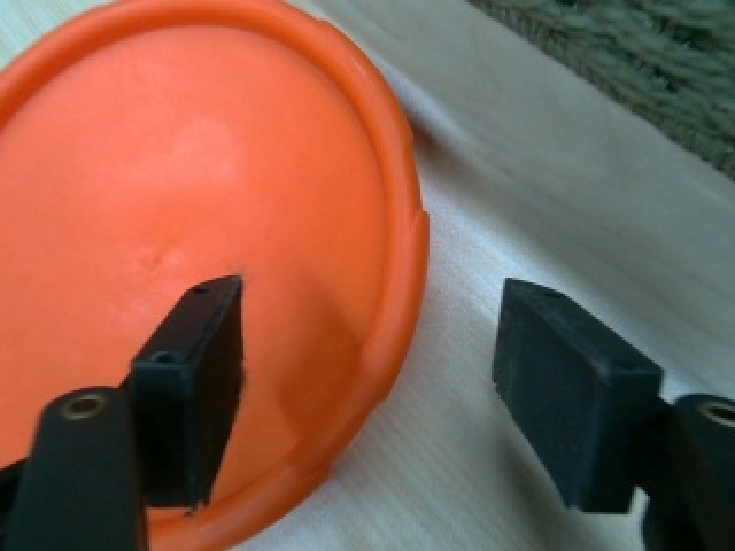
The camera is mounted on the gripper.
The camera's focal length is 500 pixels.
* **the plate at (145, 205) depth value:** 5 inches
